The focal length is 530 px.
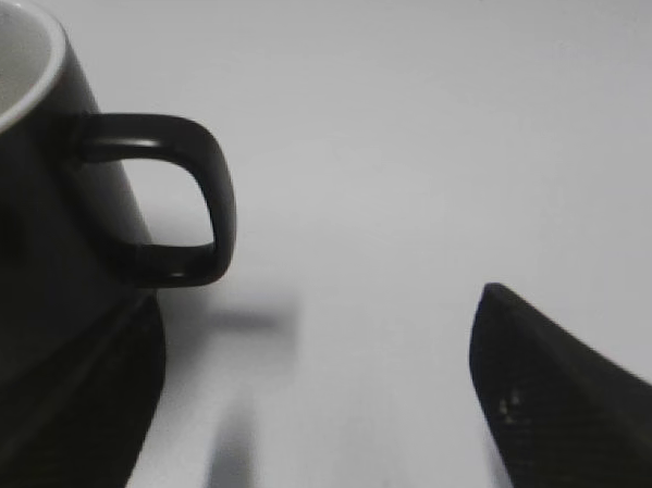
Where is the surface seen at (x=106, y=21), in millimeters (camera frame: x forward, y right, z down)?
(293, -122, -124)

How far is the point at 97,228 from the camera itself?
0.133 m

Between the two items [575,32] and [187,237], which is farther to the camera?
[575,32]

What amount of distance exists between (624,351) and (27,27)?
7.68 inches

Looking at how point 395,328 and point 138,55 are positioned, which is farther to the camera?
point 138,55

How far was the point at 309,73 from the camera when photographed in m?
0.269

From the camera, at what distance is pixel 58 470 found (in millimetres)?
76

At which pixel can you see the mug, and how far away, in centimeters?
[27,217], 11.3 centimeters

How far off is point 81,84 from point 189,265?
5.4 cm

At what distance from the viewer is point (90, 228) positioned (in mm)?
131

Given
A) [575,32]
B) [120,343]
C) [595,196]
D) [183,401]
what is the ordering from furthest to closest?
[575,32] → [595,196] → [183,401] → [120,343]

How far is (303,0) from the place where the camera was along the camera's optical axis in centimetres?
32.2

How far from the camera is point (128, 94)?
0.249 metres

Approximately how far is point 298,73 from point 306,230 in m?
0.108

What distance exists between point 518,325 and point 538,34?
0.263 m

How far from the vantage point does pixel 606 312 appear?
0.182 metres

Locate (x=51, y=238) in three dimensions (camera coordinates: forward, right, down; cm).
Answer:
(12.1, -6.1, -0.1)

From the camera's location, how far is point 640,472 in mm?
65
